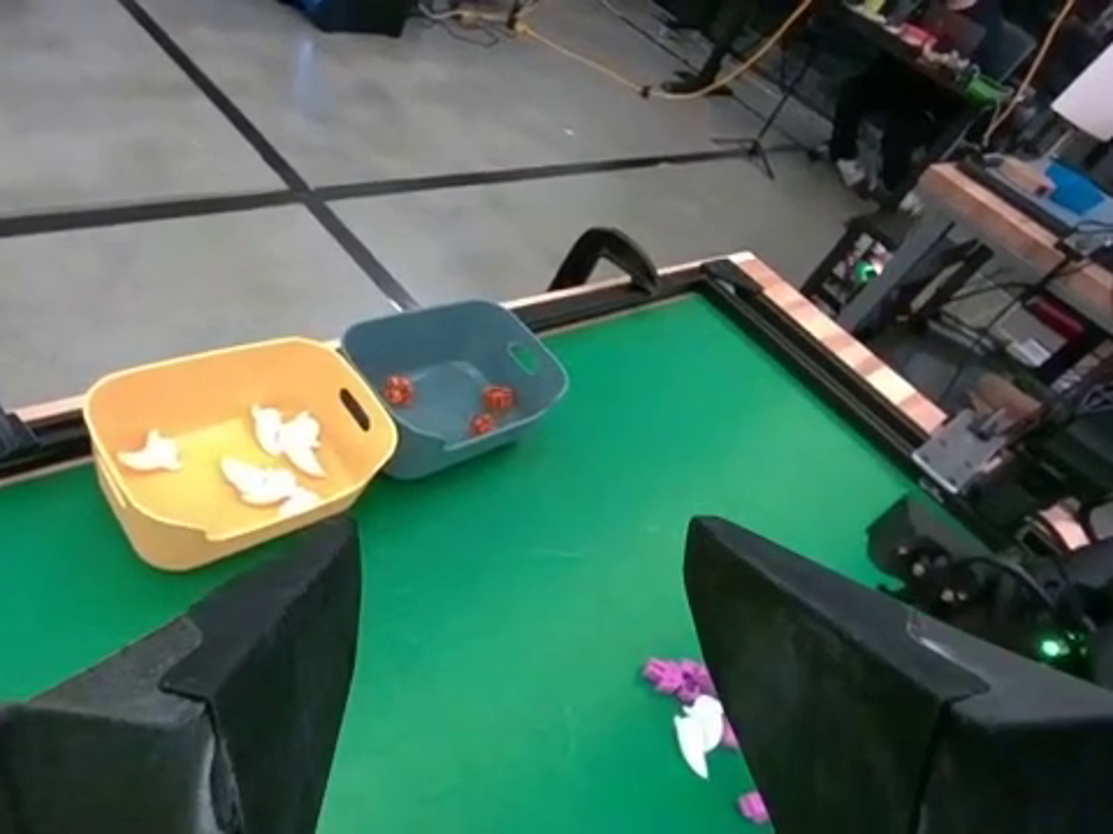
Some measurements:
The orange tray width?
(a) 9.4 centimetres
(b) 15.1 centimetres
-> b
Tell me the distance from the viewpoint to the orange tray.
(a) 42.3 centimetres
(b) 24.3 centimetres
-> a
